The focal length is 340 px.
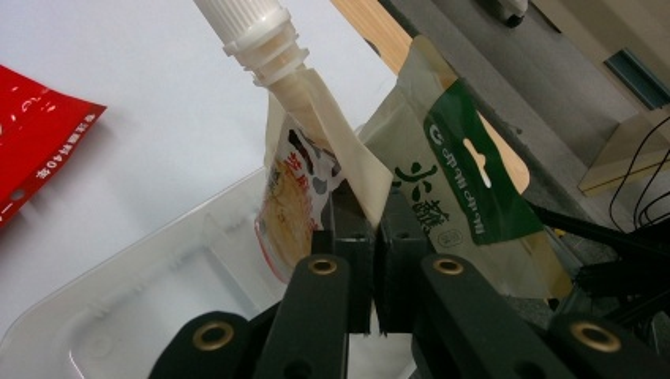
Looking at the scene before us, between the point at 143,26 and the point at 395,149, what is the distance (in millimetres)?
257

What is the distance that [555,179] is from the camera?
1315mm

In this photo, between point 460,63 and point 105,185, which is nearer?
point 105,185

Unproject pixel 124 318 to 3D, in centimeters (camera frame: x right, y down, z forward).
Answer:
(-13.5, 8.3, 21.9)

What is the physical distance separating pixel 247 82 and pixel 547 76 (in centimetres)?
166.7

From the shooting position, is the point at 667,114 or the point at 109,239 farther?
the point at 667,114

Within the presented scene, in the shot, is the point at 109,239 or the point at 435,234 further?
the point at 109,239

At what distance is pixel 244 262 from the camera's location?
0.839ft

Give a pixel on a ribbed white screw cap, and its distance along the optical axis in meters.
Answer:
(252, 22), 0.079 meters

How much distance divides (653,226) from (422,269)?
1261 millimetres

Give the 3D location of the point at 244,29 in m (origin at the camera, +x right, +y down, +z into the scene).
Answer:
(-0.021, -0.038, 0.080)

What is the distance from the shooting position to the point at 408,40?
440 millimetres

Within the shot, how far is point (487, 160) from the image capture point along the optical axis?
0.15 m

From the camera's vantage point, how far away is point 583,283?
44.53 inches

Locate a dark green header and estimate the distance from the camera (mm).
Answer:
(459, 185), 179 mm

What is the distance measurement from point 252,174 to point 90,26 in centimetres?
18.6

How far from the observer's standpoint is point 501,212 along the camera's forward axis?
5.98 inches

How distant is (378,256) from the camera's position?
0.09 metres

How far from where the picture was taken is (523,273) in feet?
0.50
